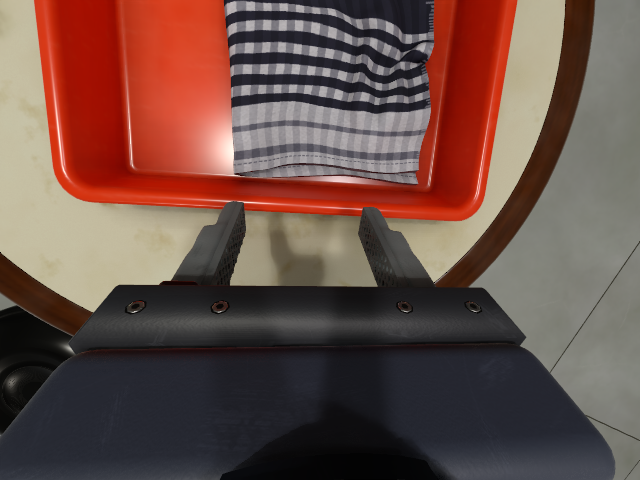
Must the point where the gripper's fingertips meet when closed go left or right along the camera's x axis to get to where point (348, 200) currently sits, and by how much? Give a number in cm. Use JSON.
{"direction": "right", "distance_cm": 3.2}

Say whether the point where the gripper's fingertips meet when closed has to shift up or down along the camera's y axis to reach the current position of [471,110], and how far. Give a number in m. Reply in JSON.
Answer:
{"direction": "up", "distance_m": 0.090}

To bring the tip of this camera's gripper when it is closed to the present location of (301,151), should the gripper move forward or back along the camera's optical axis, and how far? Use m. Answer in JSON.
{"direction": "forward", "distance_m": 0.060}

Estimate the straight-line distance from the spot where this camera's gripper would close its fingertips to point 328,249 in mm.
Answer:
93

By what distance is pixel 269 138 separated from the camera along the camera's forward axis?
0.22m

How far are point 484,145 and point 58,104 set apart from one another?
295 millimetres

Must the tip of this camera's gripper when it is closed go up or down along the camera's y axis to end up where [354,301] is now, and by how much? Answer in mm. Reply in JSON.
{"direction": "down", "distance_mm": 31}

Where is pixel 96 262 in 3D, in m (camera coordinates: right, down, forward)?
(-0.198, 0.020, 0.232)

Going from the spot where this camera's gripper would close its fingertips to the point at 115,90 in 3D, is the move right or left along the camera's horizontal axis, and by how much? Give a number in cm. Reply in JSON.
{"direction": "left", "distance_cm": 14.8}

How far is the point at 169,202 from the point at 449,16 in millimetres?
274

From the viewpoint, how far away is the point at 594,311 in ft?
2.86

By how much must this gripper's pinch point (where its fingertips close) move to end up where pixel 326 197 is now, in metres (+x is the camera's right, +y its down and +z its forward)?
(0.015, -0.020, 0.041)

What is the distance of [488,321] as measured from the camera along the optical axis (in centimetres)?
7.2

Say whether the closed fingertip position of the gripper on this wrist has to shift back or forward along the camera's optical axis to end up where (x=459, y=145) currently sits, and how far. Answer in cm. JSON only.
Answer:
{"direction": "forward", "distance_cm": 5.6}

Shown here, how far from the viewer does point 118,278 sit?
0.24m

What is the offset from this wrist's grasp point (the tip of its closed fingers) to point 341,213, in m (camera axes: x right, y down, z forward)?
(0.026, -0.007, 0.035)

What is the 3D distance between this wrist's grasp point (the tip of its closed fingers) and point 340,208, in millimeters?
44

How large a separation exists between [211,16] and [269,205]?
6.24 inches

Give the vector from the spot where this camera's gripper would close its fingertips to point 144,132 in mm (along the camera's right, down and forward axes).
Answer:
(-134, -75, 53)

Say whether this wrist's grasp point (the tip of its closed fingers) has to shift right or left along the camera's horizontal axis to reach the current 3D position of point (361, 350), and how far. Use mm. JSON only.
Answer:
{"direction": "right", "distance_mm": 20}
